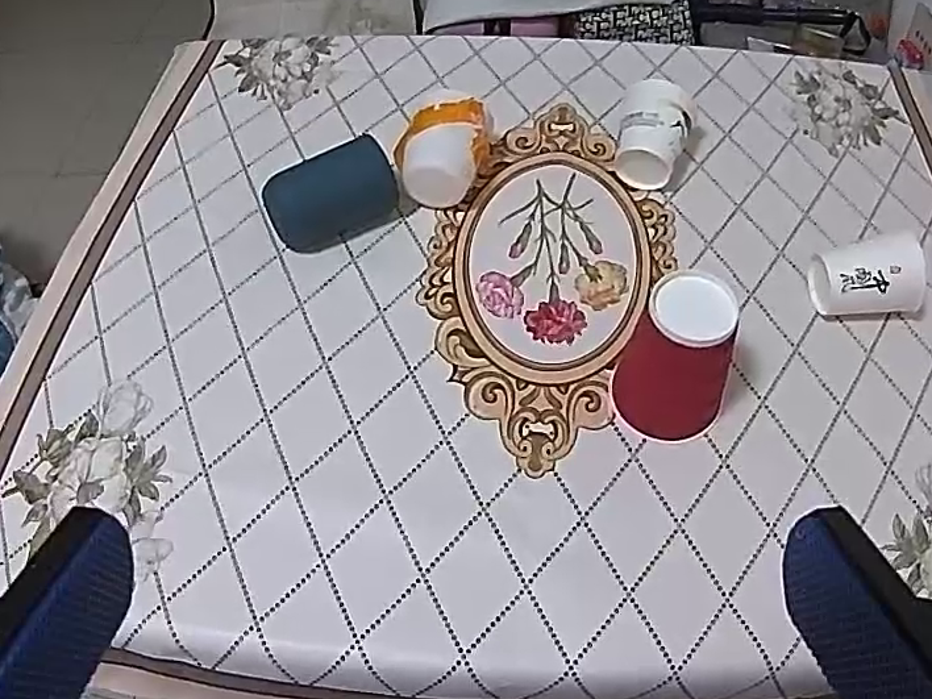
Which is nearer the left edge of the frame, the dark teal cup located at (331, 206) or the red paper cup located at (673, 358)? the dark teal cup
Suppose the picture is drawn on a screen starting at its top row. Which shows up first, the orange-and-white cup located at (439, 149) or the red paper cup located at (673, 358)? the orange-and-white cup
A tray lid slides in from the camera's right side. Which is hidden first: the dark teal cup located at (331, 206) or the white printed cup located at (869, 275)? the white printed cup
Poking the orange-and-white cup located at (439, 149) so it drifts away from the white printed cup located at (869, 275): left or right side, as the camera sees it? right
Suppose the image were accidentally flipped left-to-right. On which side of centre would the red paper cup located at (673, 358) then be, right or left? left
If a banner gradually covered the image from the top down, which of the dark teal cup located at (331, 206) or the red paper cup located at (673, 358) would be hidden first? the dark teal cup
